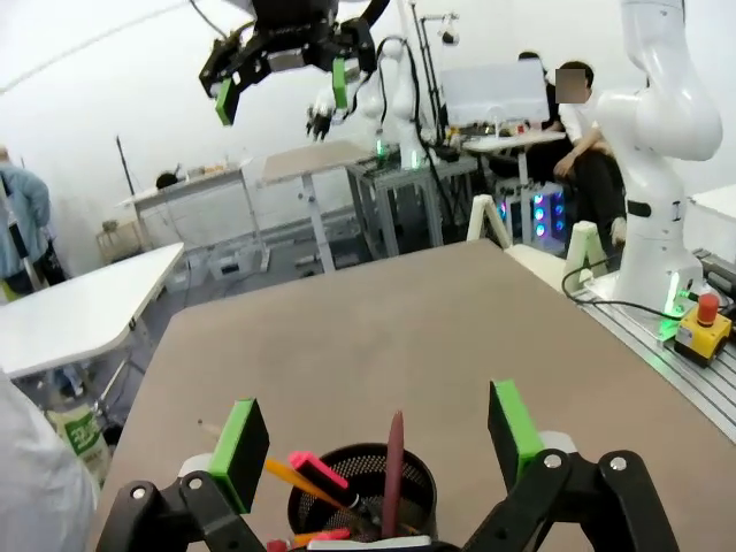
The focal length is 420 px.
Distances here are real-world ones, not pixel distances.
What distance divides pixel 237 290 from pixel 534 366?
287.6cm

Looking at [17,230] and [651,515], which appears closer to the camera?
[651,515]

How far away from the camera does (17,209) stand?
64.71 inches

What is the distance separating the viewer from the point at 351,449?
24.4cm

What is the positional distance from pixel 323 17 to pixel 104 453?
5.666 ft

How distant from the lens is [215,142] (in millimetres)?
3558

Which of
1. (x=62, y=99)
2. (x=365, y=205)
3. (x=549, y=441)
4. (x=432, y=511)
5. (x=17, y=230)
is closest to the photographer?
(x=549, y=441)

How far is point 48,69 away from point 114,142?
1.173 m

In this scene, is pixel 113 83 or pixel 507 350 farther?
pixel 113 83

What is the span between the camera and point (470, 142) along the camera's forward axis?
7.618 ft

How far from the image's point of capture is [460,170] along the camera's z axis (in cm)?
217.6

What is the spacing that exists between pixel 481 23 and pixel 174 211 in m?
3.543

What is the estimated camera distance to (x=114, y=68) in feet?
9.966

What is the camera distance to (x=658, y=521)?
6.7 centimetres

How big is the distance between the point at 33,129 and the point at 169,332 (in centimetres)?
425.5

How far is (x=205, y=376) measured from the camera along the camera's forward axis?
51.3cm

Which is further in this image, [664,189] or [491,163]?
[491,163]

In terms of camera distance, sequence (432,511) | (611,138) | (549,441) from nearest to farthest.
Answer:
(549,441)
(432,511)
(611,138)

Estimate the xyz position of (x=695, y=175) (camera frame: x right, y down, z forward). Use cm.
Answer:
(185.3, -63.6, 182.3)

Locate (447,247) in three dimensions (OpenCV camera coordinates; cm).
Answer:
(13.9, -7.0, 75.2)

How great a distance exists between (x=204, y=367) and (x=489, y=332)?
0.379 metres

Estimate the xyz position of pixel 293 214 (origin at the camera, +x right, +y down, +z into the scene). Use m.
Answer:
(-0.767, -0.708, 4.028)

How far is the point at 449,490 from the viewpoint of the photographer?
0.309m
